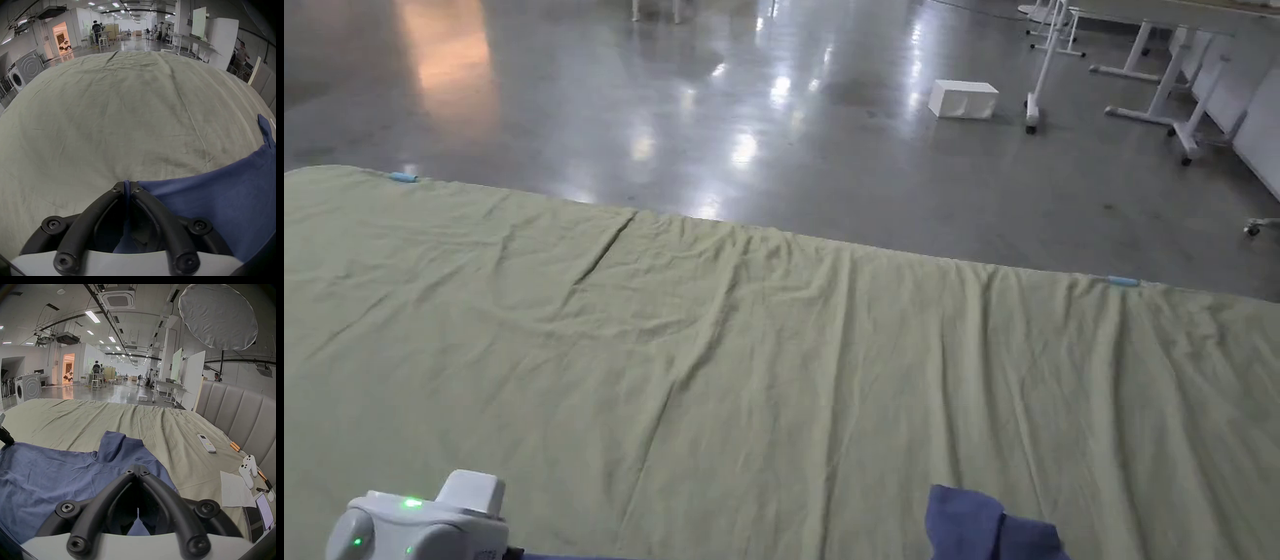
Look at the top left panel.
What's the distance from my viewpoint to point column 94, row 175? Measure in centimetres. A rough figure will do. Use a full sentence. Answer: The distance from the camera to point column 94, row 175 is 11 cm.
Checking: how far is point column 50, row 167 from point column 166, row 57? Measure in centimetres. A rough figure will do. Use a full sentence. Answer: The real-world distance between point column 50, row 167 and point column 166, row 57 is approximately 59 cm.
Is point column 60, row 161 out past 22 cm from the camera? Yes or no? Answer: No
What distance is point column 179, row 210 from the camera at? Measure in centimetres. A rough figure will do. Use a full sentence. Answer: The estimated depth of point column 179, row 210 from the camera is 9 cm.
